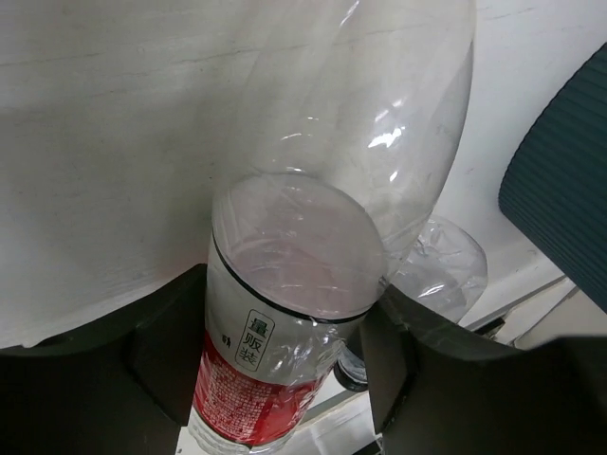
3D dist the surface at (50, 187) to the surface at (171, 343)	6 cm.
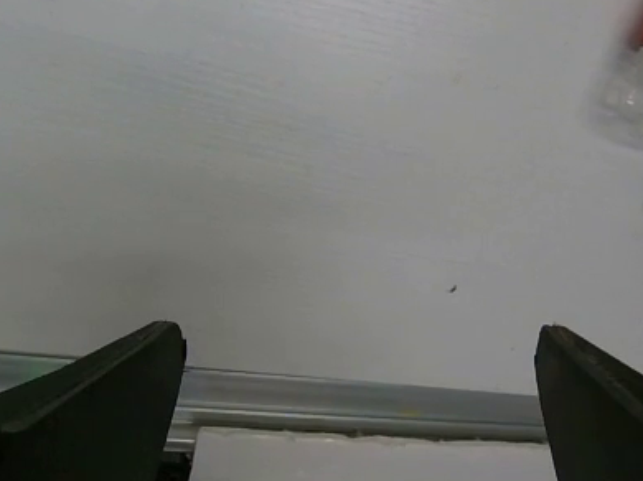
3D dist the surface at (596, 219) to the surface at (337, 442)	23 cm.
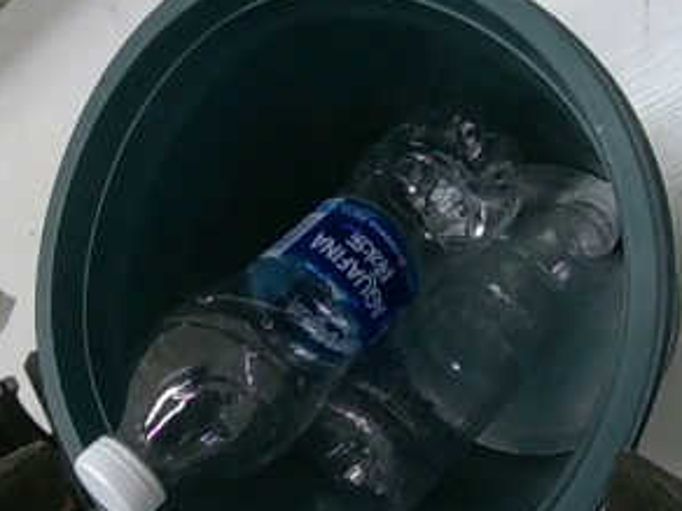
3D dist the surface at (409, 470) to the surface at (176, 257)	13 cm.
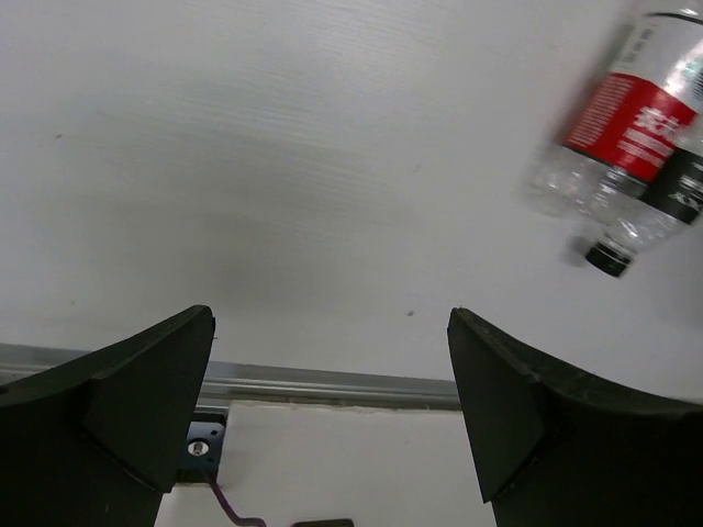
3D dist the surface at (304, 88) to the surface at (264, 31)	4 cm.
